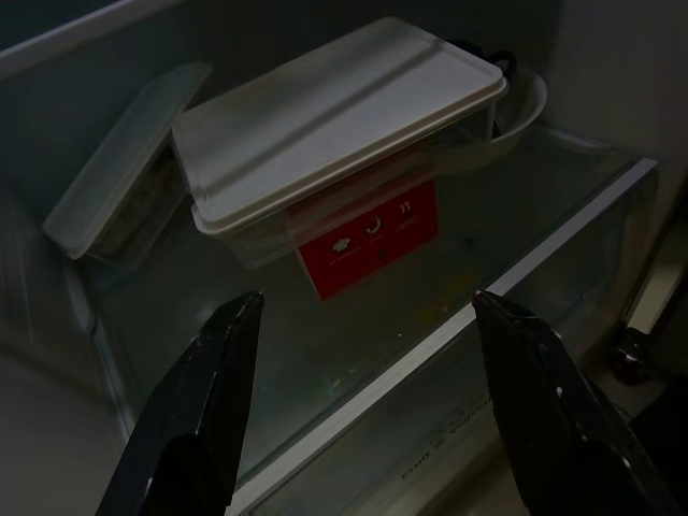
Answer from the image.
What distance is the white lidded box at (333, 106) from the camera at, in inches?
11.2 in
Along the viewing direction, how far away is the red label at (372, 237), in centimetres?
31.2 cm
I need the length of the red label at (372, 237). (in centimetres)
10.7 cm
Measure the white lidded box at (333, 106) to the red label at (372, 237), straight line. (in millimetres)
92 mm
